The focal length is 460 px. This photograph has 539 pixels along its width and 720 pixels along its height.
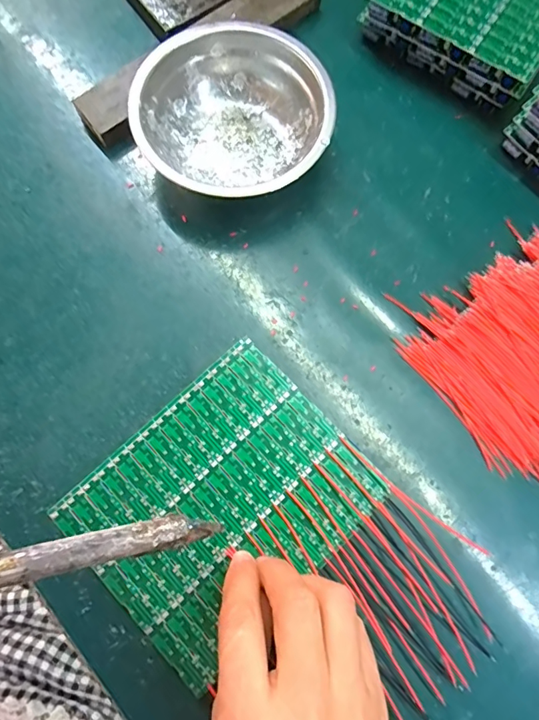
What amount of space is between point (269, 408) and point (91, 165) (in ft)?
0.70

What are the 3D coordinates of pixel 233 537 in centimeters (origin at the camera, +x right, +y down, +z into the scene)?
(-2.0, 9.9, 25.6)

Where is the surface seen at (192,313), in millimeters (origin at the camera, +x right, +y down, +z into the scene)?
(-50, -30, 301)

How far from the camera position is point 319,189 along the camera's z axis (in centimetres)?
32.5

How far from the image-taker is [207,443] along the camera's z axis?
26.8 cm

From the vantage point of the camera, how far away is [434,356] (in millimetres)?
293

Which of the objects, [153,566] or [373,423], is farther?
[373,423]

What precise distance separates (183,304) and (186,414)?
0.07 m

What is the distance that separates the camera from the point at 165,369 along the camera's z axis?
11.50 inches

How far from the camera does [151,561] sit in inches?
9.87

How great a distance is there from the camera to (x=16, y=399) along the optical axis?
283 mm

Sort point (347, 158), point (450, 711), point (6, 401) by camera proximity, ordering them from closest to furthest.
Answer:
point (450, 711) < point (6, 401) < point (347, 158)

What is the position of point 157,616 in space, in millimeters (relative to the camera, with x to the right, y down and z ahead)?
(-59, 136, 244)

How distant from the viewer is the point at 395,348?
0.972ft

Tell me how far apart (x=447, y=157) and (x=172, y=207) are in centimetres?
20.0

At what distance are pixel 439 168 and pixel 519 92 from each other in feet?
0.22

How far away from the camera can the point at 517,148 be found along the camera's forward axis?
1.063 ft

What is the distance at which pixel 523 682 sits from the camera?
25.0 centimetres

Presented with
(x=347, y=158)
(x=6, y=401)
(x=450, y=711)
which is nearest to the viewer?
(x=450, y=711)

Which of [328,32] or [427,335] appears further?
[328,32]

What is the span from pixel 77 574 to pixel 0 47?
38.3 centimetres

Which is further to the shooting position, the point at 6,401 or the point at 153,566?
the point at 6,401

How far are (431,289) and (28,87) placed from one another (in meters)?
0.33
